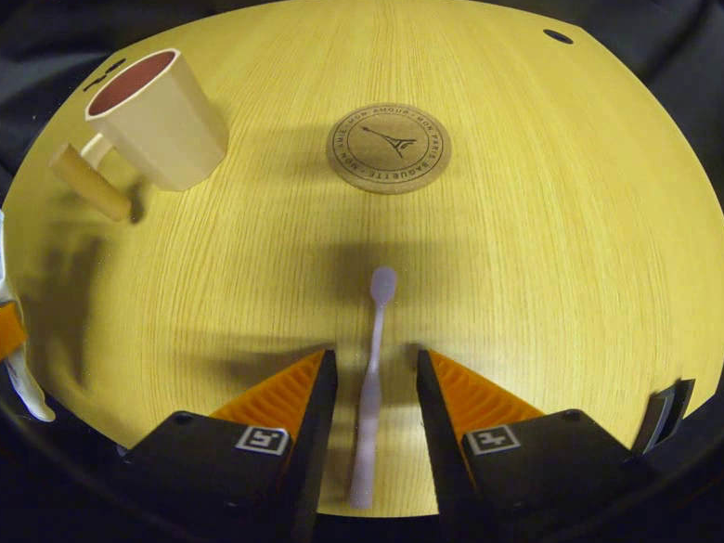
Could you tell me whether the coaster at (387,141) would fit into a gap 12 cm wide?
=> yes
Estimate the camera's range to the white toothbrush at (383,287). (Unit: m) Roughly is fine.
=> 0.16 m
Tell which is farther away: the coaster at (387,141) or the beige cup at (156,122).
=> the coaster
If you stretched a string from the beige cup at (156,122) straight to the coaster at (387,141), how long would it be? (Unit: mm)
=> 161 mm
